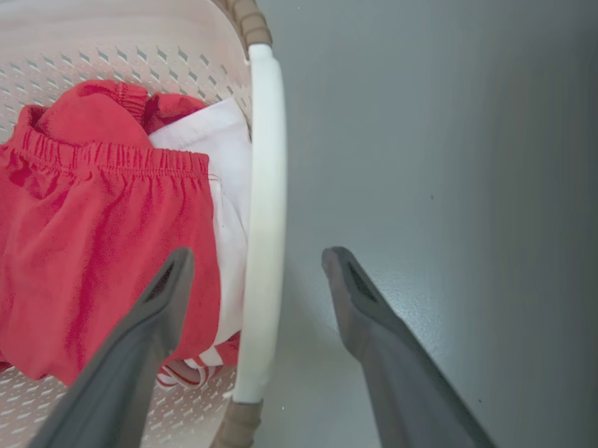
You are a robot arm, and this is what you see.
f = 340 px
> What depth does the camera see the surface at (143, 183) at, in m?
~0.174 m
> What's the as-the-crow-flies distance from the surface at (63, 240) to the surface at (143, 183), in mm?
~54 mm
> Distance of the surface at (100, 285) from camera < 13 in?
yes
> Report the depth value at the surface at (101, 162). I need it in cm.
~17.2 cm
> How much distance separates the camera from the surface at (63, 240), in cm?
~16.6 cm
